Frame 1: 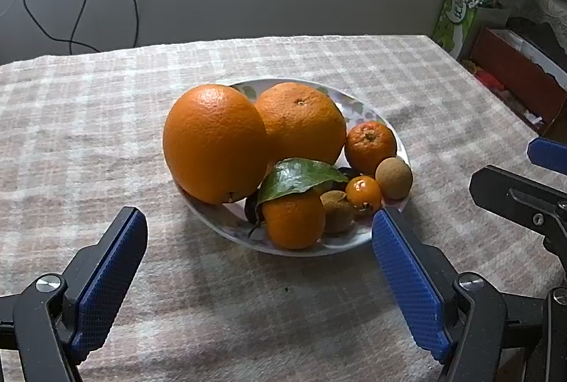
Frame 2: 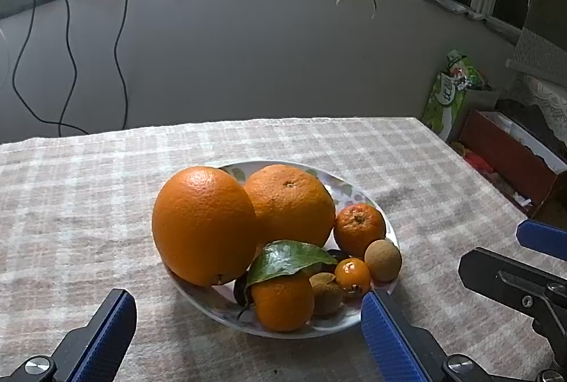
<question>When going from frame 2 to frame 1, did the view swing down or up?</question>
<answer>down</answer>
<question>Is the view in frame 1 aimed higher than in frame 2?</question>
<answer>no</answer>
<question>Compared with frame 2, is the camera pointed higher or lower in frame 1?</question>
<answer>lower</answer>
